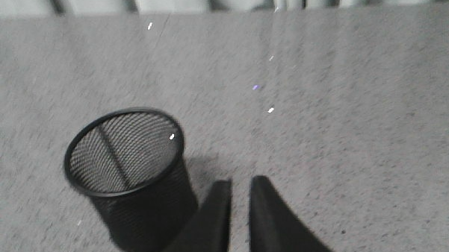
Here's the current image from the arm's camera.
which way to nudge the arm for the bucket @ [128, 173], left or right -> Left.
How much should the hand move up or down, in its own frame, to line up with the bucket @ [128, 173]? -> Down 11.1 cm.
